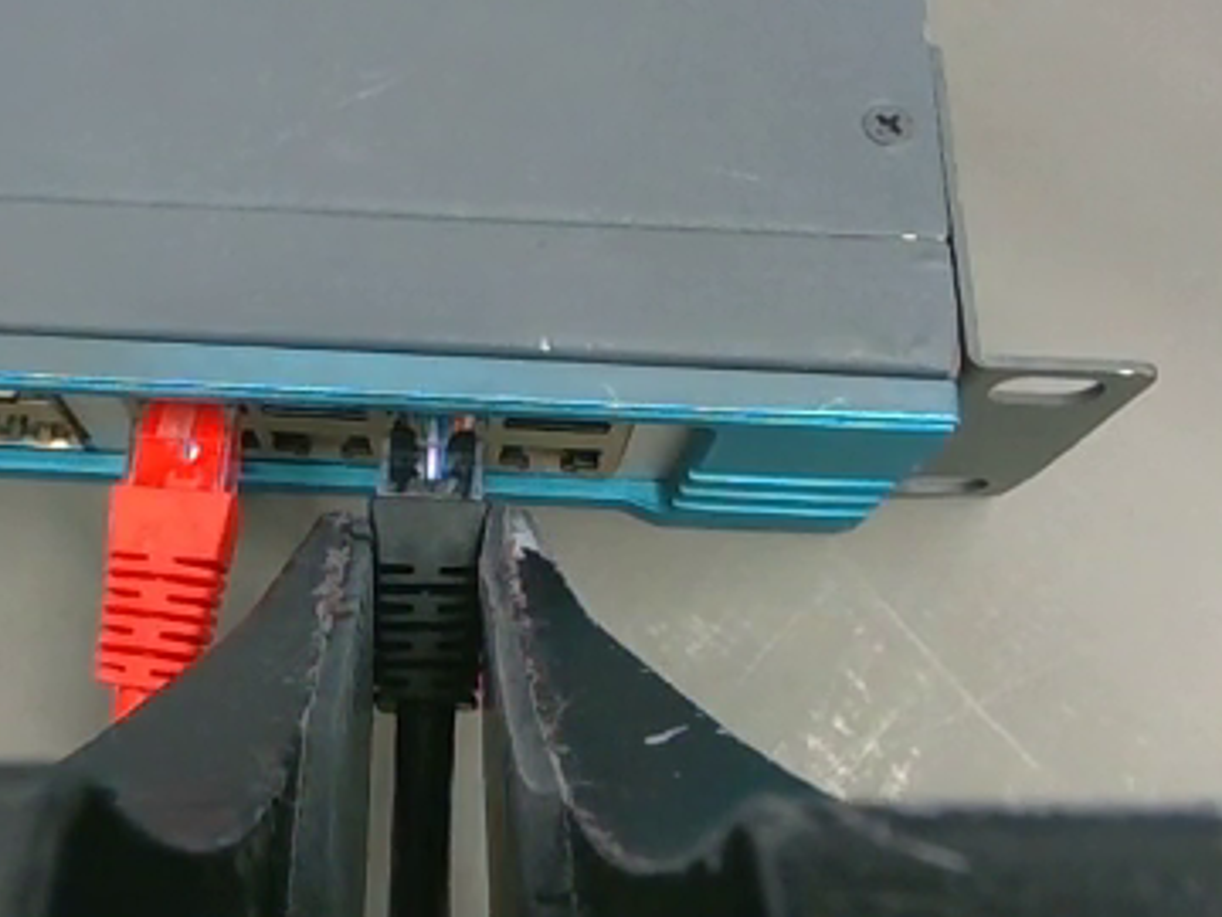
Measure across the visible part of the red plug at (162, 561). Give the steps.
True span ≈ 1.4 cm
Edge pixels: (105, 556), (230, 567)
Span in pixels = √((230 - 105)² + (567 - 556)²) = 125 px
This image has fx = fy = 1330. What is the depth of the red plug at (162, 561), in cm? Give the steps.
Depth = focal length × true span / span in pixels = 1330 × 1.4 / 125 = 14.9 cm
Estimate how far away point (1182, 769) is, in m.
0.160
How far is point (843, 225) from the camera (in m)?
0.150
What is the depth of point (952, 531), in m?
0.172
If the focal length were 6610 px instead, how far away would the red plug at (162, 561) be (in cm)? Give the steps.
Depth = focal length × true span / span in pixels = 6610 × 1.4 / 125 = 74.0 cm
